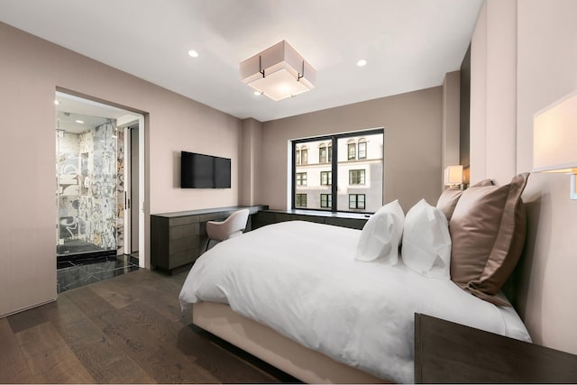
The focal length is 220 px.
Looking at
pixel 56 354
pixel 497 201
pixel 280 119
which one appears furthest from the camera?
pixel 280 119

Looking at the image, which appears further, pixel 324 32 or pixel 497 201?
pixel 324 32

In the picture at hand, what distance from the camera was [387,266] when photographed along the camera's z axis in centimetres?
125

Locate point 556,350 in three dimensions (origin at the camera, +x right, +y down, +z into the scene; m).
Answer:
(0.87, 0.51, 0.70)

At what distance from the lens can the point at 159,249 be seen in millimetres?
2955

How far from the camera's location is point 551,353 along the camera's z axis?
66 centimetres

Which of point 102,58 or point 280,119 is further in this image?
point 280,119

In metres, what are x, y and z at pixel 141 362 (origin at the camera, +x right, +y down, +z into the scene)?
(-0.98, 1.13, 1.44)

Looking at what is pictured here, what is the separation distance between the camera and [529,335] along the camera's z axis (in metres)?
0.89

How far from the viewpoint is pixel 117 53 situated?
2.39 m

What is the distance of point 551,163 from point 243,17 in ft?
7.27

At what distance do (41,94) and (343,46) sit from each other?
10.1 feet

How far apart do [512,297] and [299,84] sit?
2.33 metres

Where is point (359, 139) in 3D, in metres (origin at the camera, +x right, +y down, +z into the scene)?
(1.37, -1.03, 4.17)

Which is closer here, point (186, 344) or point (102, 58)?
point (186, 344)

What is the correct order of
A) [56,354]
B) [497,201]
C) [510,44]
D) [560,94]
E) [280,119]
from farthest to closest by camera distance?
[280,119] > [56,354] > [510,44] > [497,201] > [560,94]

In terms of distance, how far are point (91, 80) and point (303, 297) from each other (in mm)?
3240

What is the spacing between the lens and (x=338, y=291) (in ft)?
3.60

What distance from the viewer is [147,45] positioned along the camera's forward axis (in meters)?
2.26

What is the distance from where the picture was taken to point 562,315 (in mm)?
756

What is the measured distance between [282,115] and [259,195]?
5.80 feet

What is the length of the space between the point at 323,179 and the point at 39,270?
4.19 meters

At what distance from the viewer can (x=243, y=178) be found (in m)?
4.70
